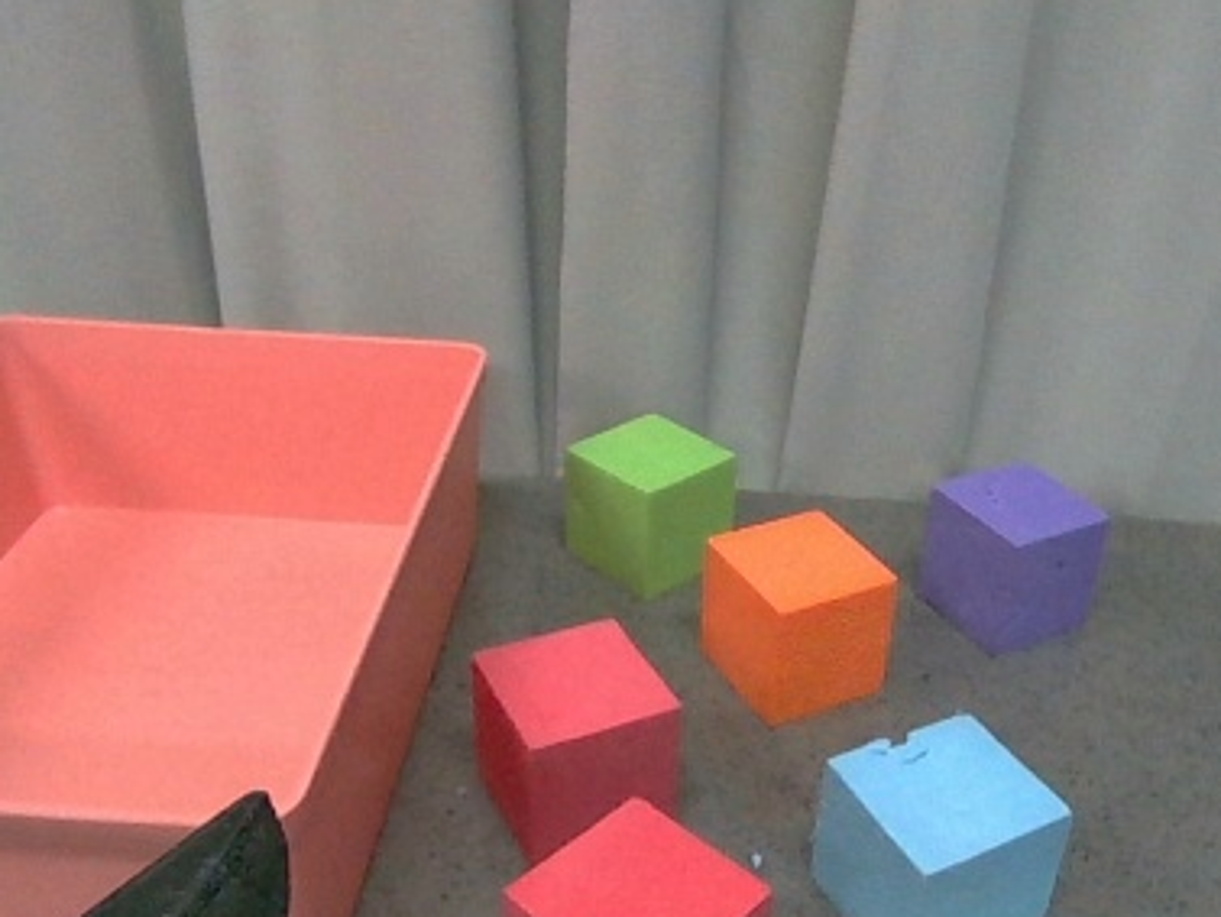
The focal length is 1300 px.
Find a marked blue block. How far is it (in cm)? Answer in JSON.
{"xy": [940, 834], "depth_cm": 42.0}
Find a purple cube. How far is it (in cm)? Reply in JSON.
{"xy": [1012, 542], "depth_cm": 57.5}
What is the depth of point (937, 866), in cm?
40.9
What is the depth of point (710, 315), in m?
0.679
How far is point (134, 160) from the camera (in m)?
0.652
